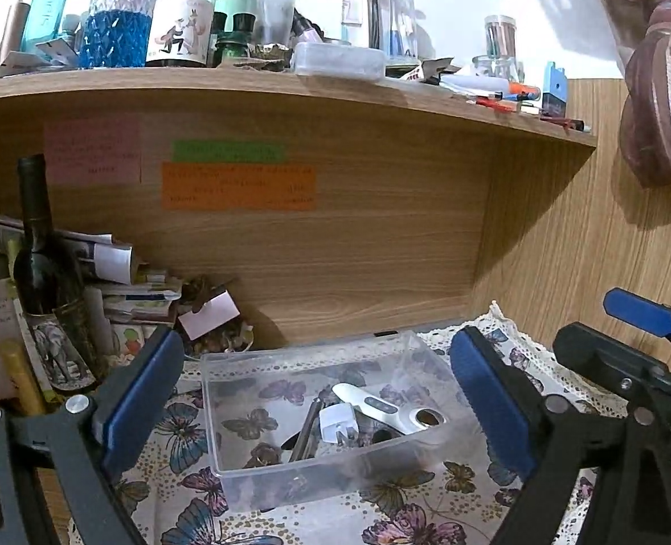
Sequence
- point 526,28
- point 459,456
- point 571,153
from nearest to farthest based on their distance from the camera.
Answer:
1. point 459,456
2. point 571,153
3. point 526,28

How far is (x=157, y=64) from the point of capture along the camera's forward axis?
0.202 meters

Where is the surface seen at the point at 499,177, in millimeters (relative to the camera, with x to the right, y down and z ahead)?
(283, -155, 536)

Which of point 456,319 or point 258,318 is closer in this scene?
point 258,318

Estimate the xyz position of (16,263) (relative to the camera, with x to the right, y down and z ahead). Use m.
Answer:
(-0.275, 0.002, 0.209)

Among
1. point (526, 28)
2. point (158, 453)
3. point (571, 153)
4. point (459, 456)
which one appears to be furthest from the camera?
point (526, 28)

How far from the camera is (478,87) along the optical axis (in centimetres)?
30.2

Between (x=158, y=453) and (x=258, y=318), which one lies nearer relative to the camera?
(x=158, y=453)

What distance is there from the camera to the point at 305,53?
19.1cm

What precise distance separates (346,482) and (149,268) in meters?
0.343

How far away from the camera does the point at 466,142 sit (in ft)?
1.696

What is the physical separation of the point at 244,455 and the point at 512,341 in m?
0.440

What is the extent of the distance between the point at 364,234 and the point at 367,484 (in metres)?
0.348

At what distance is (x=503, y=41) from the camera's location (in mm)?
407

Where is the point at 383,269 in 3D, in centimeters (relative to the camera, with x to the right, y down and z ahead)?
(7.6, -0.5, 55.3)

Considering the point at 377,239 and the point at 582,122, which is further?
the point at 377,239

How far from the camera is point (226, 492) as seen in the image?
0.743 feet

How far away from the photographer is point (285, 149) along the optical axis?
0.432 meters

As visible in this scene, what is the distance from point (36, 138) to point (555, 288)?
751 millimetres

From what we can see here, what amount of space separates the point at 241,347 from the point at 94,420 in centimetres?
37.1

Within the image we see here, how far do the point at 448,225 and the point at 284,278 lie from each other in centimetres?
28.5

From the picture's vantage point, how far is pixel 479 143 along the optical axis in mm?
526

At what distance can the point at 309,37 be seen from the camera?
0.306m
